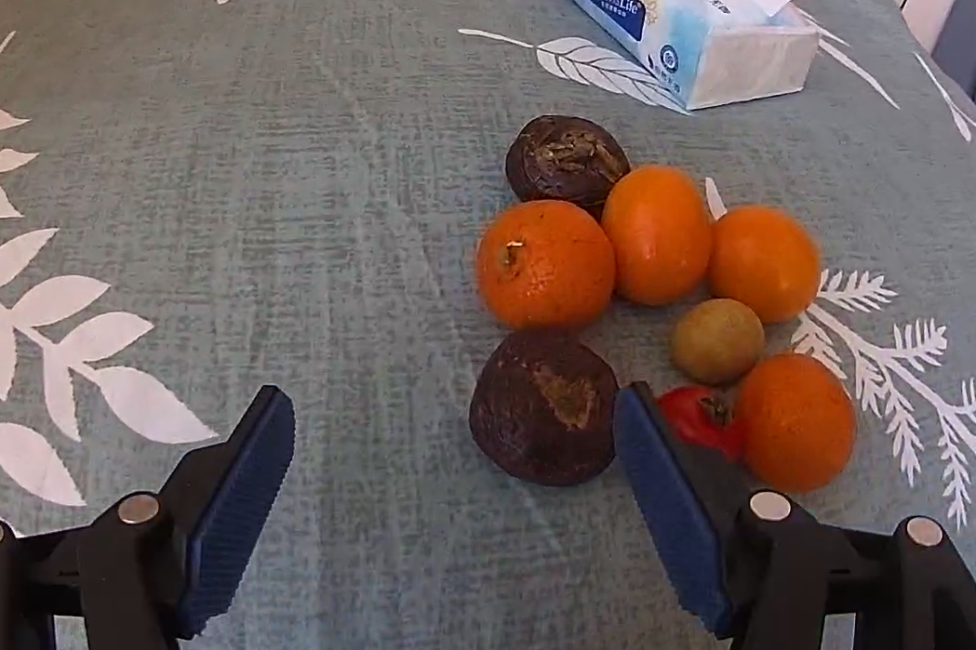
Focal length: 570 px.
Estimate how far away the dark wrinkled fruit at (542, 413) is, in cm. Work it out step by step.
True size ~ 3.8 cm
Edges: (538, 484), (547, 330)
Apparent size = sqrt((547 - 538)**2 + (484 - 330)**2) = 154 px
Depth = focal length * true size / apparent size = 570 * 3.8 / 154 = 14.1 cm
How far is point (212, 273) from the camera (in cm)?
17.0
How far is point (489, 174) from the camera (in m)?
0.203
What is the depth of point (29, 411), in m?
0.133
